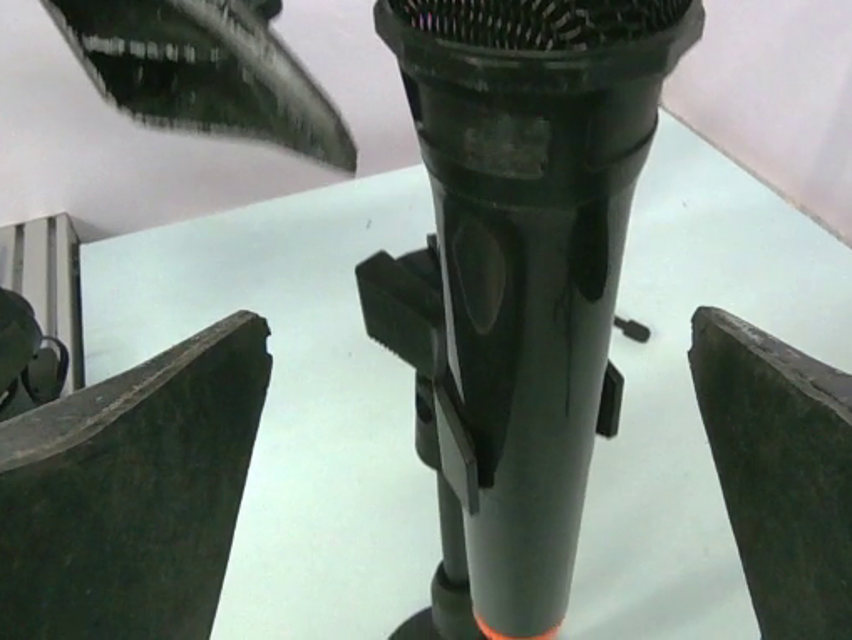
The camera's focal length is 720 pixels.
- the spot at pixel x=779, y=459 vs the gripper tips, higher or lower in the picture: Lower.
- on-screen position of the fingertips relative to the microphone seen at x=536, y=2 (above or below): Below.
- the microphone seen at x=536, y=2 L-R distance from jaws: Right by 0.8 cm.
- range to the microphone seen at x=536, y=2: 9.3 cm.
